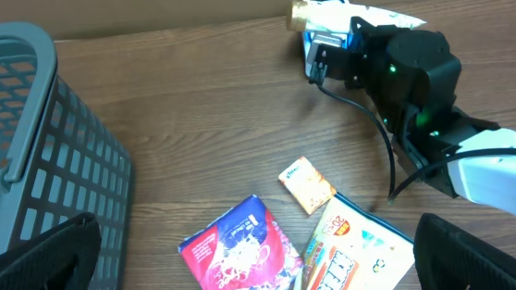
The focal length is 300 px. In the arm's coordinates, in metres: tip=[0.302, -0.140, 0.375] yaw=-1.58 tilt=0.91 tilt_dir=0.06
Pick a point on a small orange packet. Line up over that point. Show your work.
Small orange packet: at (302, 179)
Where the gripper would land: (272, 260)
Error right in the image ≈ 0.048 m
Error up in the image ≈ 0.113 m
Image right, in the arm's axes = (cos(yaw), sin(yaw)) = (cos(-1.58), sin(-1.58)) = (-0.009, -1.000)
Image up, in the arm's axes = (-sin(yaw), cos(yaw)) = (1.000, -0.009)
Move = error right × image right + error up × image up = 0.048 × (-0.009, -1.000) + 0.113 × (1.000, -0.009) = (0.113, -0.049) m
Goal = tip + move = (0.302, -0.140) + (0.113, -0.049) = (0.415, -0.189) m
Length of the move = √(0.113² + (-0.049)²) = 0.123 m
Already lined up (within 0.02 m)? 0.123 ≥ 0.02, so no
